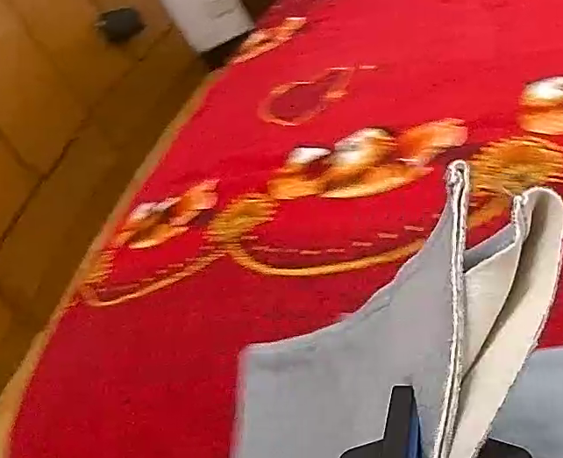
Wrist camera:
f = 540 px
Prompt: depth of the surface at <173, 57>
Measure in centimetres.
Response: I'd say 267.3cm.

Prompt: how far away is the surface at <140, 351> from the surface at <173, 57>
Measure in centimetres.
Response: approx 241.0cm

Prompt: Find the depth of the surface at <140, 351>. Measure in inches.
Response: It's about 20.5in away.

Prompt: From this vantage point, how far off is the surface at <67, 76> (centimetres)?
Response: About 212.6cm from the camera.

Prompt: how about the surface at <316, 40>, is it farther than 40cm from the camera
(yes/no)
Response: Yes.

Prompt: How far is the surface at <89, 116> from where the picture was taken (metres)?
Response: Roughly 2.200m from the viewpoint.

